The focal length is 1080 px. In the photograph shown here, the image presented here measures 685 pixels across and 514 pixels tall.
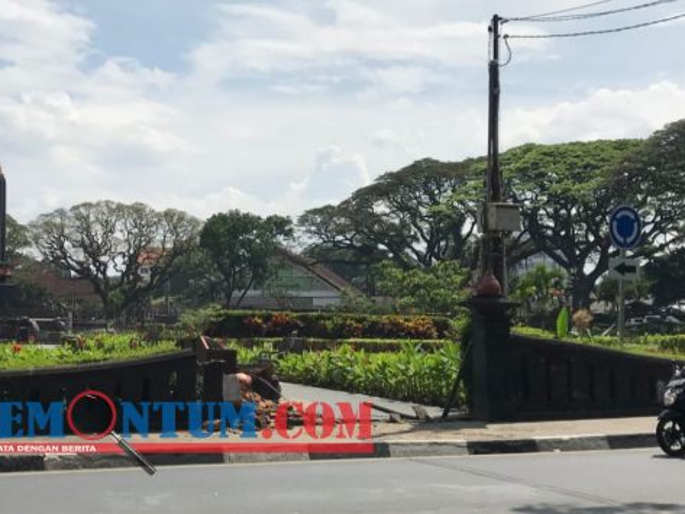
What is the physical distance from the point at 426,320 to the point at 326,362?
644 inches

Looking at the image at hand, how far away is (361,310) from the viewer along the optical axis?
160 ft

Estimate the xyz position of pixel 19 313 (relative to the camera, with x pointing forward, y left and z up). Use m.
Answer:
(65.55, 19.52, -3.41)

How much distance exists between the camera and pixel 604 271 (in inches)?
2595

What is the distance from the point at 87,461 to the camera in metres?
10.2

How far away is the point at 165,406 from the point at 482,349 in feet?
13.4

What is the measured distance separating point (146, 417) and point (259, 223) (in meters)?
66.4

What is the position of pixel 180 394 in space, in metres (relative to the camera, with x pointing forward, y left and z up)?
(12.22, 1.83, -1.56)

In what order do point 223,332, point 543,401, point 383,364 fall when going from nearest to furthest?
point 543,401, point 383,364, point 223,332

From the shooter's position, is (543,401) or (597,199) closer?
(543,401)

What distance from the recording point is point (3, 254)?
6582 cm

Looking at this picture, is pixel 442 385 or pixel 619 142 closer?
pixel 442 385

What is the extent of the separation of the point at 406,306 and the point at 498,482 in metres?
41.4

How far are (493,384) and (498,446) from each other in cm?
175

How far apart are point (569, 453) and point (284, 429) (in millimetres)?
3214

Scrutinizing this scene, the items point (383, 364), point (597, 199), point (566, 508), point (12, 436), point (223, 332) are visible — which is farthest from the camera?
point (597, 199)

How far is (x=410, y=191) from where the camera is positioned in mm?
72803

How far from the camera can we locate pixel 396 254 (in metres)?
74.5

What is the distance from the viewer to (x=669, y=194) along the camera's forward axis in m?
57.8

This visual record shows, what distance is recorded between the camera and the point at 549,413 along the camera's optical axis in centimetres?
1404

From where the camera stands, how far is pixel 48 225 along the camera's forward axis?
250ft

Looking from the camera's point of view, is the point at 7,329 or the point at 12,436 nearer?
the point at 12,436

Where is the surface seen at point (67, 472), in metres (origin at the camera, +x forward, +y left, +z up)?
(9.86, 2.50, -1.96)
